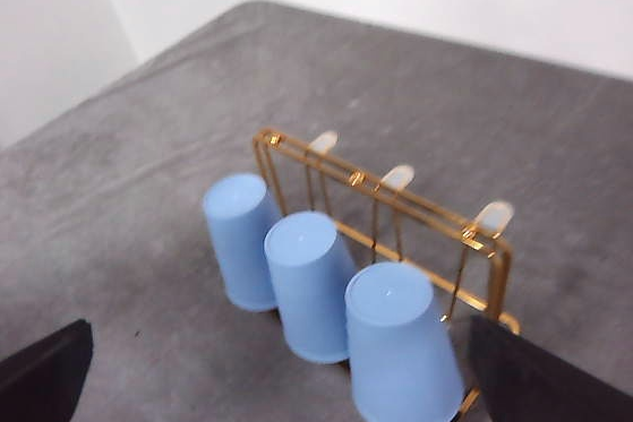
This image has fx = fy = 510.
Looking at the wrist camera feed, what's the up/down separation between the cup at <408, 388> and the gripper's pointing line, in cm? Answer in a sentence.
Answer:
Move 15.9 centimetres down.
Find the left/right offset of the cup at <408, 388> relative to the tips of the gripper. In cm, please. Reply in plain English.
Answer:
8.4 centimetres to the right to line up with the cup at <408, 388>.
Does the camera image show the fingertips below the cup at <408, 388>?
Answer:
No.
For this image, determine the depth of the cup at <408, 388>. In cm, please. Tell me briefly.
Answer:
33.7 centimetres, roughly.
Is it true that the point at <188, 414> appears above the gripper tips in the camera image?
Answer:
No.
